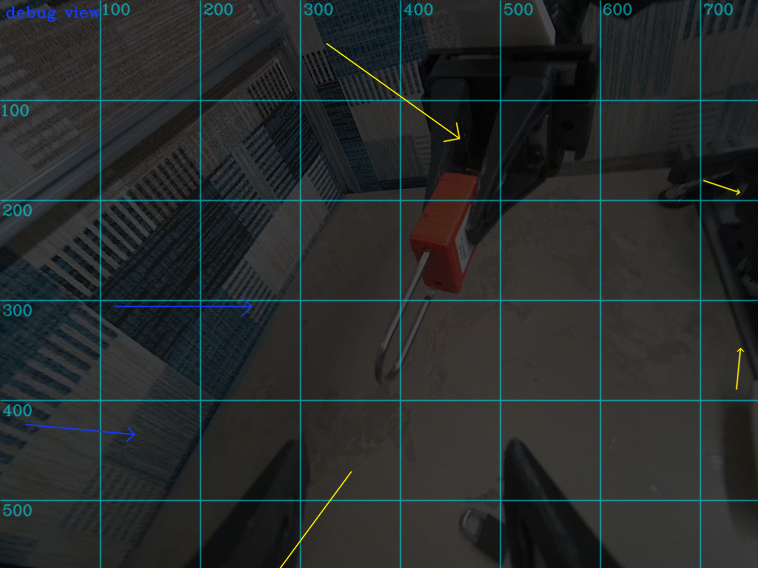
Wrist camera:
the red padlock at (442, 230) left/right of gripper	right
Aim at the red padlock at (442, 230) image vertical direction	up
